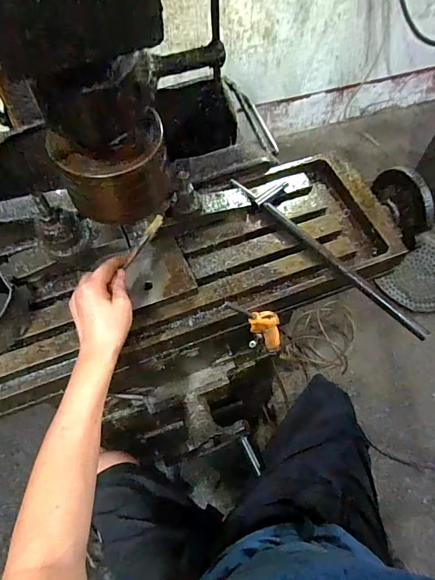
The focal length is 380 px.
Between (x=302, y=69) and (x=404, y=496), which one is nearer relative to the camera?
(x=404, y=496)

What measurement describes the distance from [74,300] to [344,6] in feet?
5.87

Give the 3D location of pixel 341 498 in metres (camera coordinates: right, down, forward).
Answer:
(0.189, 0.320, 0.538)

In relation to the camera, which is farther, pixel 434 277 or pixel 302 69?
pixel 302 69

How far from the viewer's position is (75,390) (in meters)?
0.39

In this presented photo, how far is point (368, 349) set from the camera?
152.1 cm

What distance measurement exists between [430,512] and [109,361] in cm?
129.7

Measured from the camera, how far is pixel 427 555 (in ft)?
3.60

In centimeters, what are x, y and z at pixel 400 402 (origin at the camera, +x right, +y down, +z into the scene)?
(67.3, 41.8, 134.2)

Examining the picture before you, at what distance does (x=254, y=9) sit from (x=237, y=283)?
1.42 metres

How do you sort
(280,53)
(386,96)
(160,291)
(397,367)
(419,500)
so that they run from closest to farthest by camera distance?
(160,291) → (419,500) → (397,367) → (280,53) → (386,96)

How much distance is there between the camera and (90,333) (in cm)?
41.3

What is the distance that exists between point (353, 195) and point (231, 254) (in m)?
0.24

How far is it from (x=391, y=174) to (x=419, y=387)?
1.02 m

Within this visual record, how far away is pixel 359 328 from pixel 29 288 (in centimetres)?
128.9

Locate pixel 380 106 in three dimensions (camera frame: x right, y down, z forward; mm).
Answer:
(871, -956, 2171)

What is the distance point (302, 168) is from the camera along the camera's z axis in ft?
2.35

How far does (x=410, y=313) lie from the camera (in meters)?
1.52

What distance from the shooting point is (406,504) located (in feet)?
3.89

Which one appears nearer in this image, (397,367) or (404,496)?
(404,496)

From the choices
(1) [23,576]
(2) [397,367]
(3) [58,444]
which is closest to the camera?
(1) [23,576]

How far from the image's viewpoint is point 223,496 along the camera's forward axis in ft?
3.86

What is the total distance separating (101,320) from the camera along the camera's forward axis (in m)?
0.42
